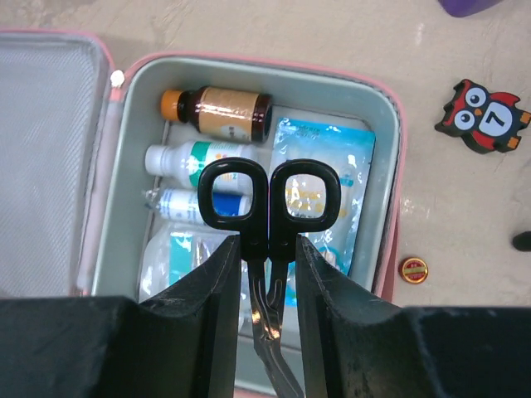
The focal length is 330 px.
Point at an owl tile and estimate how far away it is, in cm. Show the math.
Pixel: (487, 119)
Edge pixels: (469, 147), (498, 92)
Size in the image = √((498 − 469)² + (147 − 92)²) = 62 px
Actual size ≈ 5.4 cm
Distance from the camera = focal length × actual size ÷ size in the image = 330 × 5.4 ÷ 62 = 28.7 cm
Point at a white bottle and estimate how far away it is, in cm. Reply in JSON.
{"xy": [183, 162], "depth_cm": 28.6}
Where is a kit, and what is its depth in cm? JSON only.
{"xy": [89, 132], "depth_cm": 25.5}
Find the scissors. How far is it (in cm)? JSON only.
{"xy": [259, 246], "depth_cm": 14.5}
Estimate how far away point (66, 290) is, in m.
0.269
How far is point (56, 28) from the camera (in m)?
0.354
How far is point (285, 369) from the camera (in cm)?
16.6
